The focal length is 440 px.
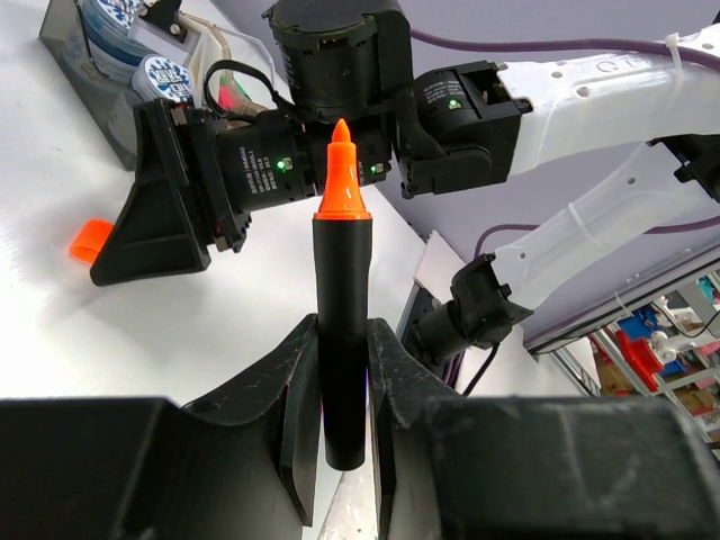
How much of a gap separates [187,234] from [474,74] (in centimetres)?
21.0

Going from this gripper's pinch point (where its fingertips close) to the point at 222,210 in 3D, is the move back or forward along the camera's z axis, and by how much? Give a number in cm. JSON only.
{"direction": "forward", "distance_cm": 12.0}

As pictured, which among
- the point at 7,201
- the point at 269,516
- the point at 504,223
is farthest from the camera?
the point at 504,223

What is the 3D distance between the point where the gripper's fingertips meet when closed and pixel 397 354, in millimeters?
47

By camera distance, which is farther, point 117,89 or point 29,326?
point 117,89

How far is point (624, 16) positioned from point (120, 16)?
61.4 cm

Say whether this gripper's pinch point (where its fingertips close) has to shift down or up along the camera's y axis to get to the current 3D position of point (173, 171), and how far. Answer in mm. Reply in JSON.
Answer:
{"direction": "up", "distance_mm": 76}

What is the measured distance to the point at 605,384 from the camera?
1.418m

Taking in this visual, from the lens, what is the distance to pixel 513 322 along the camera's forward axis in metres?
0.492

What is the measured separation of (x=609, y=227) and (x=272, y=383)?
1.325ft

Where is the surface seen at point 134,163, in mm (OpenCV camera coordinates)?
(-200, -98, 381)

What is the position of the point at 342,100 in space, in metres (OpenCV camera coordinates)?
(-0.012, -0.098, 0.244)

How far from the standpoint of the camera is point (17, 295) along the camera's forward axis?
0.878 feet

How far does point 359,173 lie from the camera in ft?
0.939

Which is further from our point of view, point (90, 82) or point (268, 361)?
point (90, 82)

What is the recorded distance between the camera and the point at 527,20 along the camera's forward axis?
621 mm

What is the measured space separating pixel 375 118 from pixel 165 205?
0.139m

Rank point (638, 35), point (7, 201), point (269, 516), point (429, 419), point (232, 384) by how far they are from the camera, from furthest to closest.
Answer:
point (638, 35), point (7, 201), point (232, 384), point (269, 516), point (429, 419)

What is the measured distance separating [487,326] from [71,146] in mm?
426

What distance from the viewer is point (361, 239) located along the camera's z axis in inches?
4.60

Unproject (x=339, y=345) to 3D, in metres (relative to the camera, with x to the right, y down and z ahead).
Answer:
(-0.007, 0.020, 0.124)

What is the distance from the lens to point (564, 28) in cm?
61.3

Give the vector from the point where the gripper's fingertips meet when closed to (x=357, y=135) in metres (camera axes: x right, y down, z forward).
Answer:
(0.002, -0.104, 0.124)

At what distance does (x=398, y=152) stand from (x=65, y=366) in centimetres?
24.4

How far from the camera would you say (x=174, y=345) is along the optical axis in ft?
1.072

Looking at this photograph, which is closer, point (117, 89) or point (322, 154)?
point (322, 154)

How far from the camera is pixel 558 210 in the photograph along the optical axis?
74.2 cm
